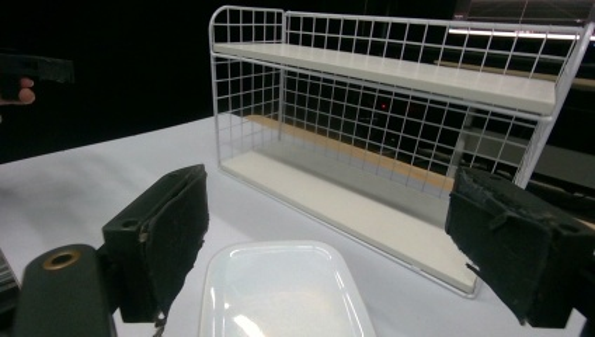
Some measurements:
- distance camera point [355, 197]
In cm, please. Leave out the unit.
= 44.1
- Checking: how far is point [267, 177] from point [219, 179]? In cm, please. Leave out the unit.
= 7.9
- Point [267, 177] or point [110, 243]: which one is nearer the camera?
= point [110, 243]
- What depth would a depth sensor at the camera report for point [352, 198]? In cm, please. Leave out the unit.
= 43.8
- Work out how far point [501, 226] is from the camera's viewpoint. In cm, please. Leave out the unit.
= 7.0
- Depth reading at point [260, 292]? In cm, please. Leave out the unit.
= 23.1
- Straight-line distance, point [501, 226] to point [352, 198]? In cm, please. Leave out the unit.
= 37.0
